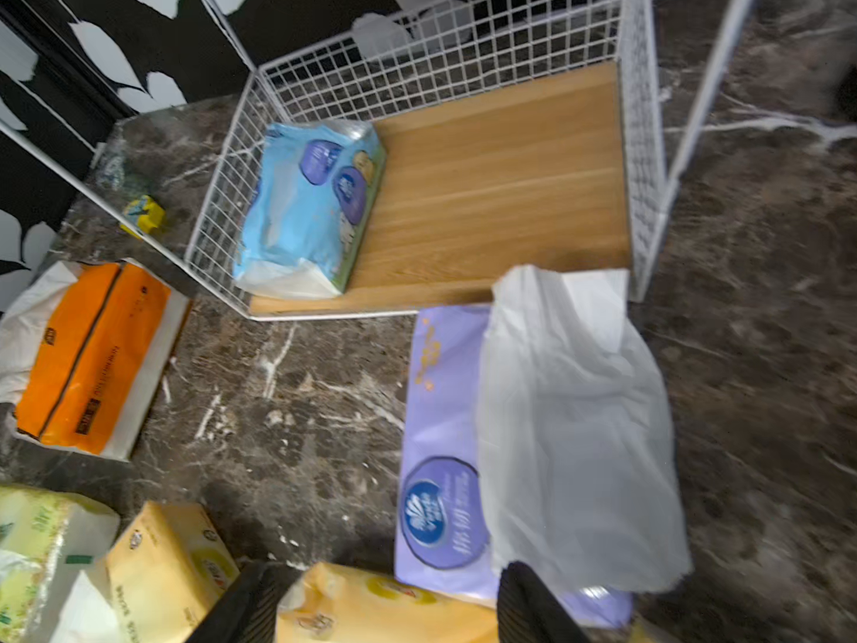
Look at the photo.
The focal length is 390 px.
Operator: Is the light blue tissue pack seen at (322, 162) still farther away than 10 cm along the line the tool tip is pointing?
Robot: yes
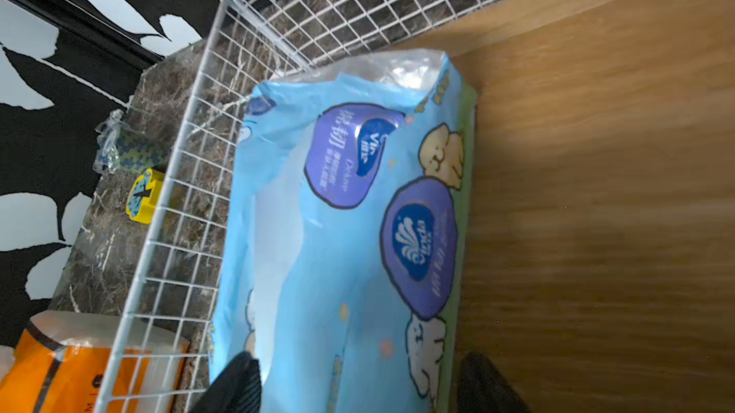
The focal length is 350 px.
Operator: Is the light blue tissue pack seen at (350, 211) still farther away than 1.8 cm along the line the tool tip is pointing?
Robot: yes
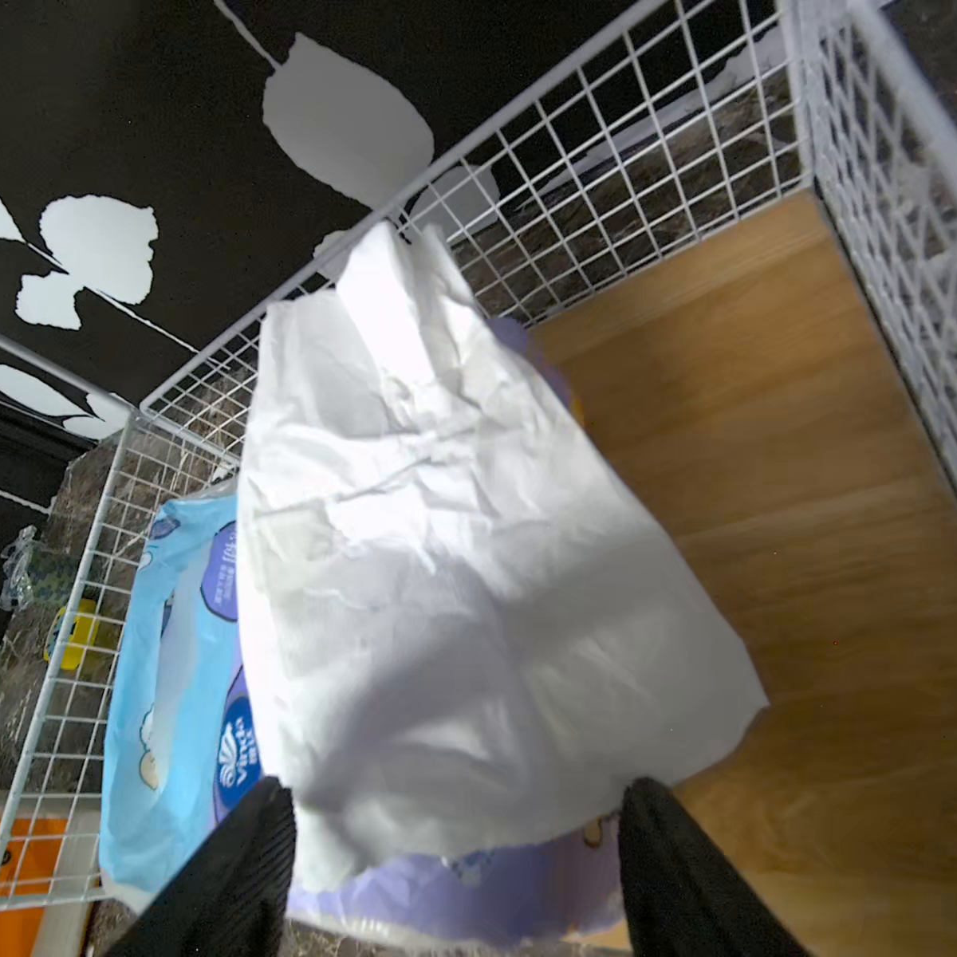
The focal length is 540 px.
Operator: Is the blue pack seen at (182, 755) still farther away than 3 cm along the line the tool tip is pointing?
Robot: yes
